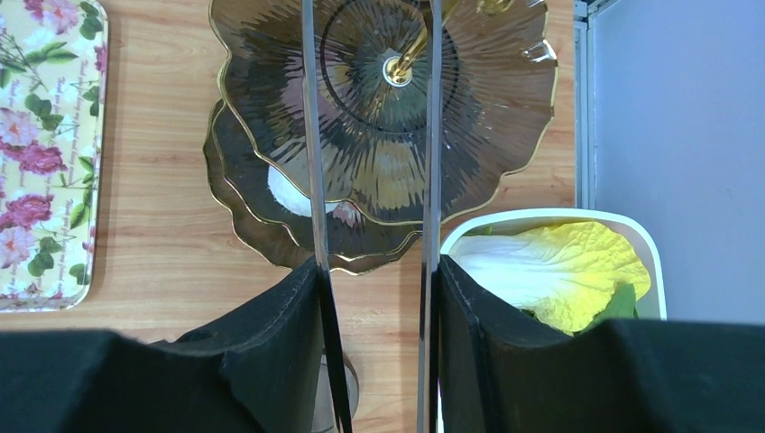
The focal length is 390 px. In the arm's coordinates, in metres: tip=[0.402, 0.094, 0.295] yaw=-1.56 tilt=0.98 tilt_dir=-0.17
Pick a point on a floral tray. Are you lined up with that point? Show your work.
Floral tray: pixel (54, 31)
Going straight down, the gripper lands at: (310, 252)
Error right in the picture: about -0.244 m
Error up in the picture: about 0.213 m
Picture right, in the arm's axes = (cos(yaw), sin(yaw)) = (cos(-1.56), sin(-1.56)) = (0.011, -1.000)
Picture up, in the arm's axes = (-sin(yaw), cos(yaw)) = (1.000, 0.011)
Move = error right * picture right + error up * picture up = -0.244 * (0.011, -1.000) + 0.213 * (1.000, 0.011) = (0.210, 0.246) m
Goal = tip + move = (0.402, 0.094) + (0.210, 0.246) = (0.612, 0.340) m
Length of the move = sqrt(0.210^2 + 0.246^2) = 0.323 m
Lined up (within 0.02 m)? 0.323 >= 0.02, so no
